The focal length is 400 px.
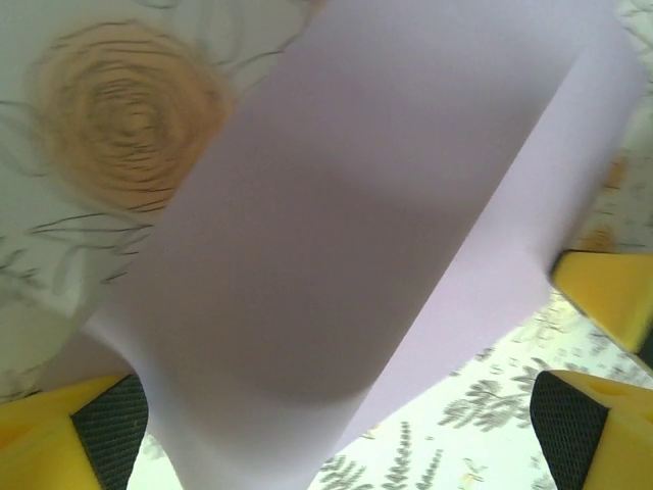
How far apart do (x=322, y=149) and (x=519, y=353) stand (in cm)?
12.9

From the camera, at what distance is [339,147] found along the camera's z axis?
0.106 meters

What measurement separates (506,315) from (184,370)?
12.3cm

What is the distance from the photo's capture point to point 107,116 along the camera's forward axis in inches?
3.22

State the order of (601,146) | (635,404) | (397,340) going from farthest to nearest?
1. (601,146)
2. (397,340)
3. (635,404)

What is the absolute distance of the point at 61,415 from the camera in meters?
0.071

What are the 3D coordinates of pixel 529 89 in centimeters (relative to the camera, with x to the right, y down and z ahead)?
(6.7, -5.3, 13.4)

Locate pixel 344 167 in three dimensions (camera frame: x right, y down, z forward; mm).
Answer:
(4, -21, 107)

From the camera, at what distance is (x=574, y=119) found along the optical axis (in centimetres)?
14.9

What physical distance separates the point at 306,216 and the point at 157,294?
0.136 feet

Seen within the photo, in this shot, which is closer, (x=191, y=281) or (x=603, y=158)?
(x=191, y=281)

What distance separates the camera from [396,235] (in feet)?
0.394

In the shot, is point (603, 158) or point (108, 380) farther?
point (603, 158)

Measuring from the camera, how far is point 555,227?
0.159 meters

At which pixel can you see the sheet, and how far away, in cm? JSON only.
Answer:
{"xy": [336, 205], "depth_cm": 10.9}

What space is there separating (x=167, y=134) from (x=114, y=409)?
60 mm

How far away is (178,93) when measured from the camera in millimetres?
87

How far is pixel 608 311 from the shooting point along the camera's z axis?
5.57 inches
